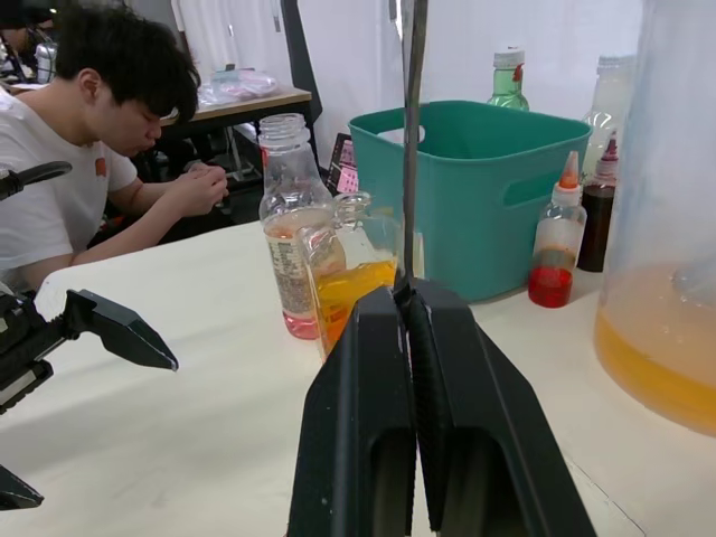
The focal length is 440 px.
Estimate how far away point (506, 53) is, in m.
0.602
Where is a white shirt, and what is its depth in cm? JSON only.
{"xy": [53, 218], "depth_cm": 77.5}
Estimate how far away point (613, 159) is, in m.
0.439
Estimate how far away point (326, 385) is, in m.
0.068
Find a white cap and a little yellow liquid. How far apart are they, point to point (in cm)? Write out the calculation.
White cap: pixel (510, 56), depth ≈ 60.3 cm
Little yellow liquid: pixel (339, 290), depth ≈ 34.4 cm
Offset in the image plane ≈ 37.9 cm
Depth offset = 60.3 - 34.4 = 25.9 cm
Distance = sqrt(offset in the image plane^2 + depth offset^2) = sqrt(37.9^2 + 25.9^2) = 45.9 cm
